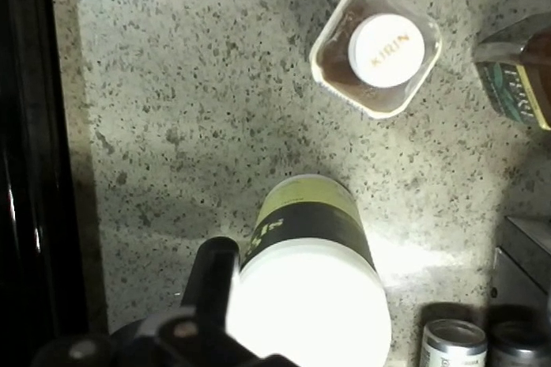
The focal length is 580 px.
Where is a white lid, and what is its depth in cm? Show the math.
Position in the image: (386, 40)
Edge pixels: (359, 77), (414, 23)
Apparent size = √((414 - 359)² + (77 - 23)²) = 77 px
Real size ≈ 3.2 cm
Distance = focal length × real size / apparent size = 580 × 3.2 / 77 = 24.1 cm
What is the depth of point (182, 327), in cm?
11.5
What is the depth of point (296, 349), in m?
0.294
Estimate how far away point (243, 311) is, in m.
0.294
